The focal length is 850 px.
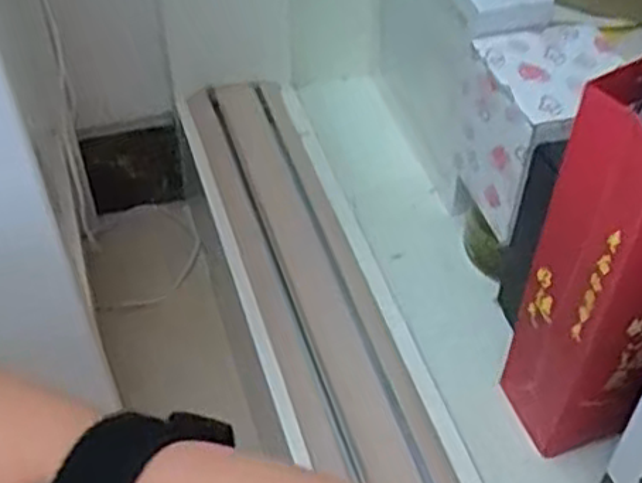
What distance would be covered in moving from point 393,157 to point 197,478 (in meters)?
0.497

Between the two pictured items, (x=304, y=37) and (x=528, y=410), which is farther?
(x=304, y=37)

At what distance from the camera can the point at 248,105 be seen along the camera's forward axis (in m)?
0.723

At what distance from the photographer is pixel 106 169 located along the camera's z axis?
2.525 ft

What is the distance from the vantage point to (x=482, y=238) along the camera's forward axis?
23.13 inches

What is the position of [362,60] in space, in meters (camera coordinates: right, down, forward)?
(0.037, -0.157, 0.741)

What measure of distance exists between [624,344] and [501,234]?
139 mm

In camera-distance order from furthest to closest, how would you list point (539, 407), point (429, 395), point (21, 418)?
point (429, 395), point (539, 407), point (21, 418)

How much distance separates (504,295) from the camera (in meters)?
0.577

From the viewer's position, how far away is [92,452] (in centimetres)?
20.6

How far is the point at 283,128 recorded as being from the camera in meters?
0.706

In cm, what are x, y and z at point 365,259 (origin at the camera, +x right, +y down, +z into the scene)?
(3.3, 1.4, 62.5)

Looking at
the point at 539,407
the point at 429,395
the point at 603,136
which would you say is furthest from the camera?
the point at 429,395

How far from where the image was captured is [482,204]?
1.819 feet

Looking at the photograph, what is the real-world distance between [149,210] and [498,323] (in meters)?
0.377

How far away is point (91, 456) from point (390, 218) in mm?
450

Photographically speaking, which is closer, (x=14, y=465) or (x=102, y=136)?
(x=14, y=465)

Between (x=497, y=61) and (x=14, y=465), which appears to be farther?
(x=497, y=61)

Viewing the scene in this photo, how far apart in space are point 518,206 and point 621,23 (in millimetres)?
157

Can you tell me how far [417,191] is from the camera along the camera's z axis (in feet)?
2.125

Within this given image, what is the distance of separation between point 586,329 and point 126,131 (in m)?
0.478

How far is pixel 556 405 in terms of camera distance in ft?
1.557

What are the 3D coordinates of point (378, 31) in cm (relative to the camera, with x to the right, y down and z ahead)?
(4.8, -17.5, 71.5)
